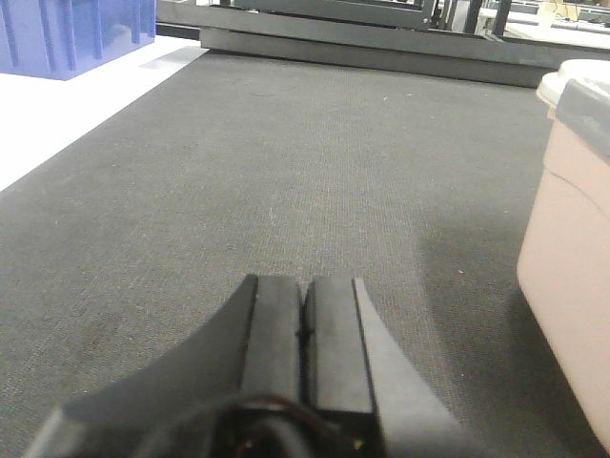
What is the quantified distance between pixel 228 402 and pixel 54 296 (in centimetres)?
26.4

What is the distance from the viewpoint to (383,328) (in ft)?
0.308

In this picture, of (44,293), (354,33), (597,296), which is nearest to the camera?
(597,296)

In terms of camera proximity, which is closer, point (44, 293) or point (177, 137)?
point (44, 293)

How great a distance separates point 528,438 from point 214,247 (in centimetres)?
22.7

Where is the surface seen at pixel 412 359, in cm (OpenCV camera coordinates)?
(6.7, 8.6, 27.0)

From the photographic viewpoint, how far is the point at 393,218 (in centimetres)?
41.9

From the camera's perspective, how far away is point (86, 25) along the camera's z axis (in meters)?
0.765

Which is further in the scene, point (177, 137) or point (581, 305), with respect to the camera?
point (177, 137)

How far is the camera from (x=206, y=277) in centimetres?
31.9

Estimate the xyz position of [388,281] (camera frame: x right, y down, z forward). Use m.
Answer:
(0.067, 0.052, 0.334)

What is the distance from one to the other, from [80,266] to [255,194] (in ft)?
0.557

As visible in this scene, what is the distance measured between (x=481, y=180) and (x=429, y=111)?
254mm

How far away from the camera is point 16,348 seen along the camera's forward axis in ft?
0.818

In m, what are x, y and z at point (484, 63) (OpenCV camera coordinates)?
(0.369, -0.280, 0.918)

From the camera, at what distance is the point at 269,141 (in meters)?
0.561

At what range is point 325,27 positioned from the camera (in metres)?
0.924

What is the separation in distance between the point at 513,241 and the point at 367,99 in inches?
16.57

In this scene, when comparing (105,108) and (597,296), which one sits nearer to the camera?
(597,296)

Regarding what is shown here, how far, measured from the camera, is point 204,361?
0.077 metres

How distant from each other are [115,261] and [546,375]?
0.904 feet

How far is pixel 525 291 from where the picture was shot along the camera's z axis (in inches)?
12.50

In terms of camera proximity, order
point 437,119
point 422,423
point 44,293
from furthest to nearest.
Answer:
point 437,119, point 44,293, point 422,423
